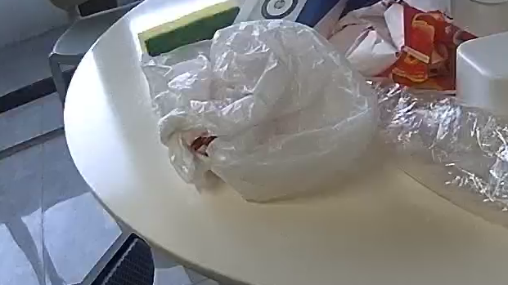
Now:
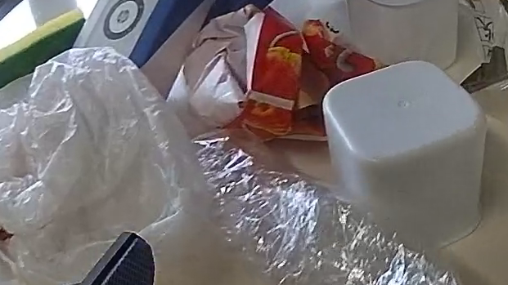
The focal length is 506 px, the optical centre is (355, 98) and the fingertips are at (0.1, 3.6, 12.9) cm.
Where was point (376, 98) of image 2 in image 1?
[494, 48]
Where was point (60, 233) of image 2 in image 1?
[263, 133]
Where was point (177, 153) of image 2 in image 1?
[359, 79]
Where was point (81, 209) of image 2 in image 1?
[275, 119]
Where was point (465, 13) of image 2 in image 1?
out of view
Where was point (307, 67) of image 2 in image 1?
[435, 38]
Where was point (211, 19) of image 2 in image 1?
[348, 12]
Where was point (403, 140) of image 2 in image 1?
out of view
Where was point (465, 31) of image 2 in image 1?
out of view
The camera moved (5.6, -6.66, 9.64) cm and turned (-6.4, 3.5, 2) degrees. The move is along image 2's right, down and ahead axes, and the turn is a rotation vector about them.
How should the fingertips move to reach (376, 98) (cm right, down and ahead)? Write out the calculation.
Same point in image 1: (494, 48)
Lens distortion: small
Corrected for the turn = (494, 48) rotated by (6.4, -3.5, -2) degrees = (461, -13)
Parallax in y = -13 − 98 = -111 px
Pixels from centre = -13 − 98 = -111 px
Depth = (focal length × move down − pixels from centre × move ahead) ÷ parallax = (506 × (-6.66) − (-111) × 9.64) ÷ (-111) = (-3369.96 − (-1070.04)) ÷ (-111) = -2299.92 ÷ (-111) = 20.7 cm
Right of the camera = (x − centre x) × depth ÷ focal length = (376 − 355) × 20.7 ÷ 506 = 0.9 cm
Down from the camera = (y − centre y) × depth ÷ focal length = (98 − 98) × 20.7 ÷ 506 = 0.0 cm
From the fingertips = (right, down, depth) − fingertips = (0.9, 0.0, 20.7) − (0.1, 3.6, 12.9) = (0.8, -3.6, 7.8) cm
Between the fingers? no
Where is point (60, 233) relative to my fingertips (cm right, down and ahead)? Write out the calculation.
Same point in image 1: (263, 133)
Lens distortion: too large to triangulate
Depth ≈ 17.9 cm
Right of the camera ≈ -12.2 cm
Down from the camera ≈ 5.6 cm
From the fingertips = (right, down, depth) − fingertips = (-12.2, 5.6, 17.9) − (0.1, 3.6, 12.9) = (-12.3, 2.0, 5.0) cm
Between the fingers? no
